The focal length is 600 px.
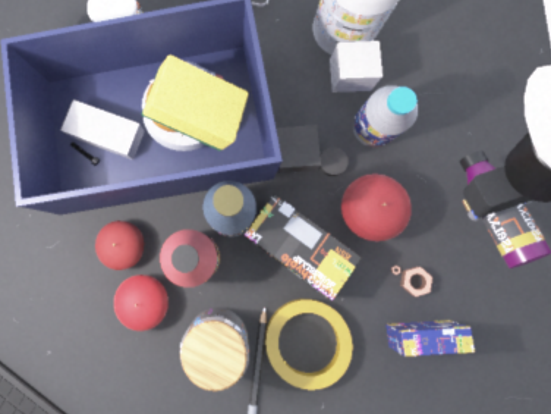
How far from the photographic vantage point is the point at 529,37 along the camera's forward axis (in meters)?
0.867

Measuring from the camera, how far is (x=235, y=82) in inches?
32.82

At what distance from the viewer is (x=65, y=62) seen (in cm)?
75.1

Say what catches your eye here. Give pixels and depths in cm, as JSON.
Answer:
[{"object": "cap", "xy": [333, 162], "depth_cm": 81.8}, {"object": "bottle", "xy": [189, 257], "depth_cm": 64.9}]

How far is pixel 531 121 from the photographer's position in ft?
1.758

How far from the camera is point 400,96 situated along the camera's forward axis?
27.50 inches
